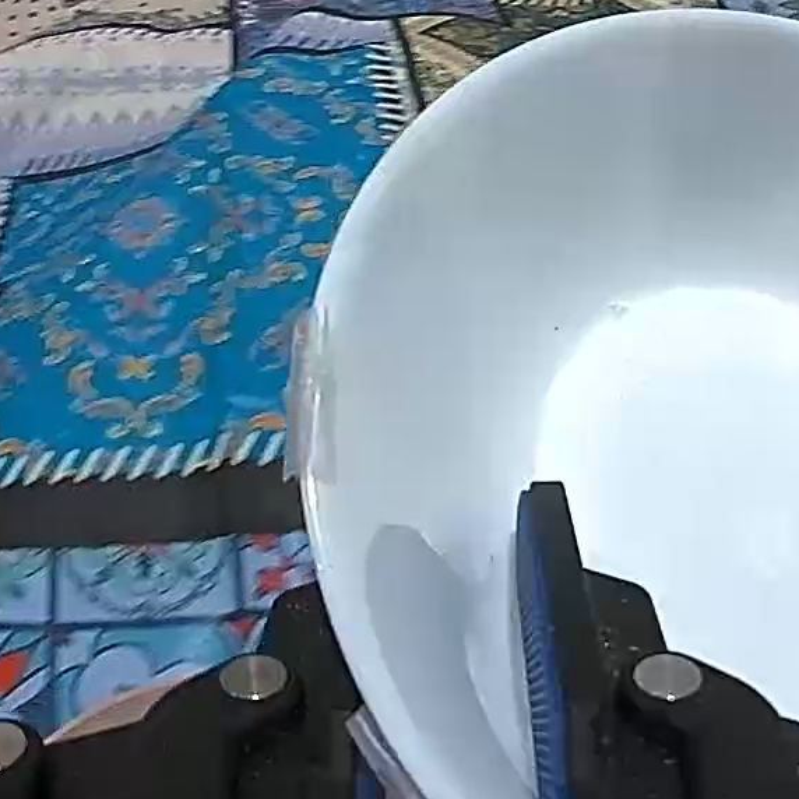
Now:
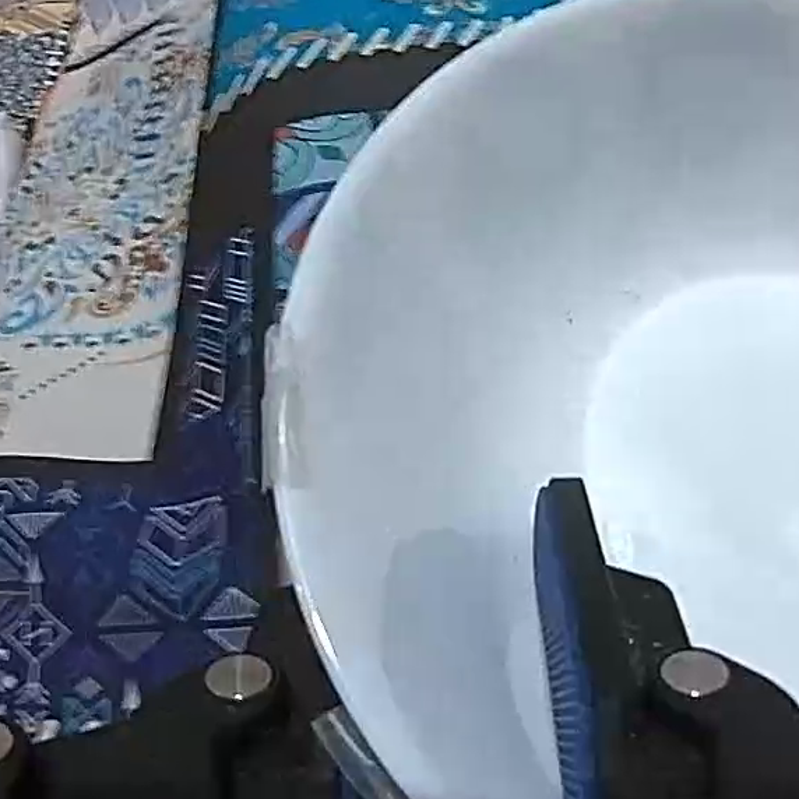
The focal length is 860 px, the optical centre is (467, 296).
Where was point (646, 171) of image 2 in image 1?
hidden
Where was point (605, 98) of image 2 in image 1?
hidden
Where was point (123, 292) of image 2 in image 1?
out of view
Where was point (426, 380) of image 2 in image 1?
out of view
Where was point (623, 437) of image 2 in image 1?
out of view
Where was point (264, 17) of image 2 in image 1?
out of view
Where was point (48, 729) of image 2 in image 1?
out of view
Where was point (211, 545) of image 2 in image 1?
out of view
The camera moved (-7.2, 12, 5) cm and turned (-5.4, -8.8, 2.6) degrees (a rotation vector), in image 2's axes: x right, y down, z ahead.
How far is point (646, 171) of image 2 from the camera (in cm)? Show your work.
Match in image 1: hidden, so can't triangulate
Estimated depth ≈ 13.8 cm
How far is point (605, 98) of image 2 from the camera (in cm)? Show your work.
Match in image 1: hidden, so can't triangulate
Estimated depth ≈ 13.0 cm
